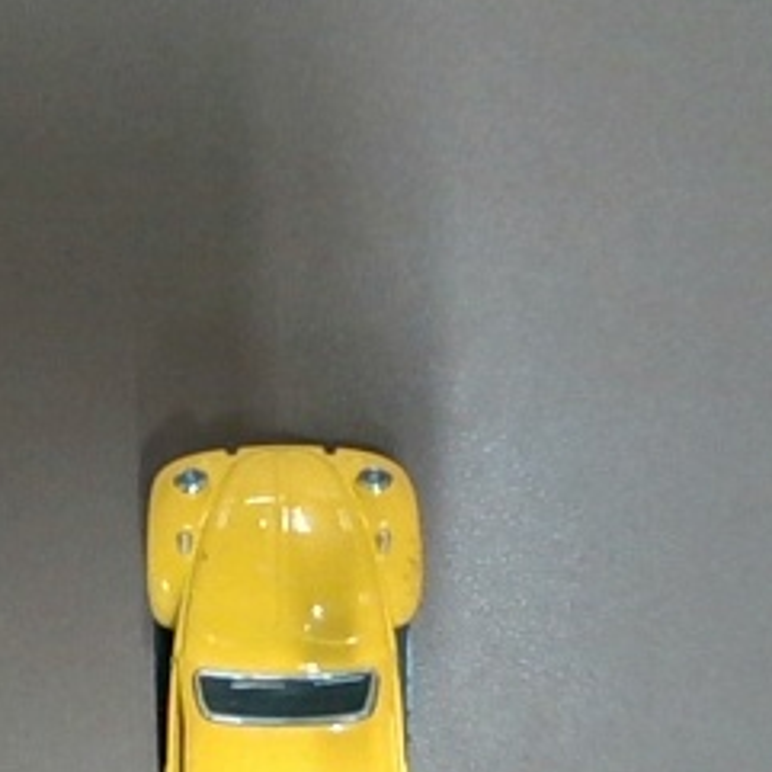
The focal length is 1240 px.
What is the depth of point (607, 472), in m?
0.217
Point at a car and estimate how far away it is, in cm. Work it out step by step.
Location: (286, 549)
Edge pixels: (161, 735), (405, 735)
Apparent span = 405 − 161 = 244 px
Actual span ≈ 3.9 cm
Depth = focal length × actual span / apparent span = 1240 × 3.9 / 244 = 19.8 cm
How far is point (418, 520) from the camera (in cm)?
20.6
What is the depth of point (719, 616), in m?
0.219
